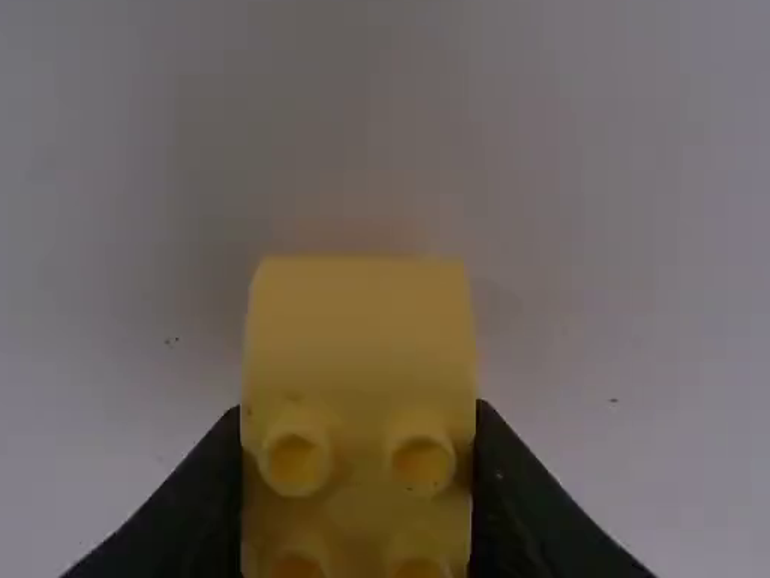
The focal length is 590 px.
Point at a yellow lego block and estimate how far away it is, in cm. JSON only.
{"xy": [359, 409], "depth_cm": 7.9}
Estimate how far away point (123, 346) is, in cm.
11.2
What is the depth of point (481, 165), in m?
0.100
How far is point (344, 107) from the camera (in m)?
0.094
